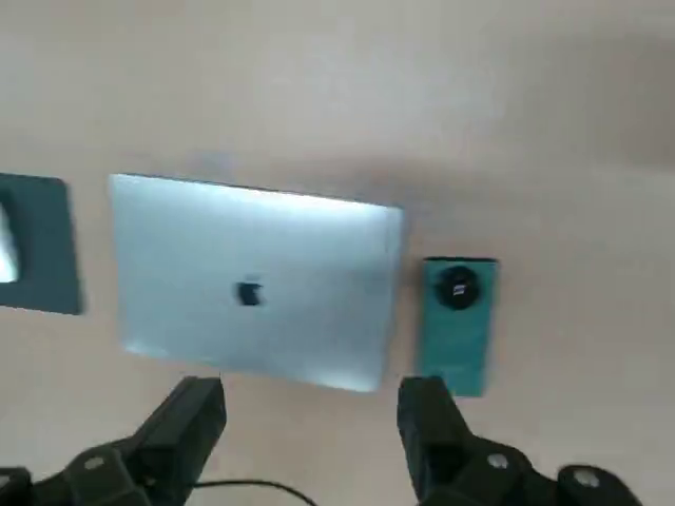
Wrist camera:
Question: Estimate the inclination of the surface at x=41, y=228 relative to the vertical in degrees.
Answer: 90

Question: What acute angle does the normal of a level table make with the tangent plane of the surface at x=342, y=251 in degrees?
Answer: 90

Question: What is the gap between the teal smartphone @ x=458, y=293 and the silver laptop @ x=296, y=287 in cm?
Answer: 2.4

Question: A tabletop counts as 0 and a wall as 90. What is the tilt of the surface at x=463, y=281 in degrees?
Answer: 13

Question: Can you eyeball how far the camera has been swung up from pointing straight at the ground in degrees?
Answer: 18

